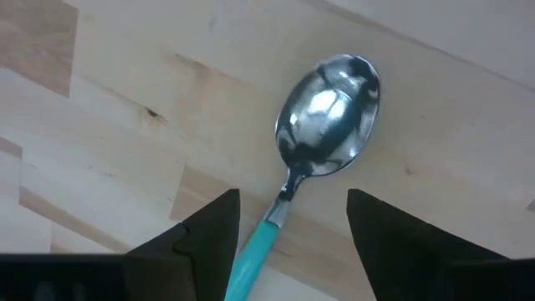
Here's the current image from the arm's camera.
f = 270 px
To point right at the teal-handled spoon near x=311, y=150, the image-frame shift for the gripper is up.
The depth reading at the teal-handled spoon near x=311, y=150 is 11.6 cm.
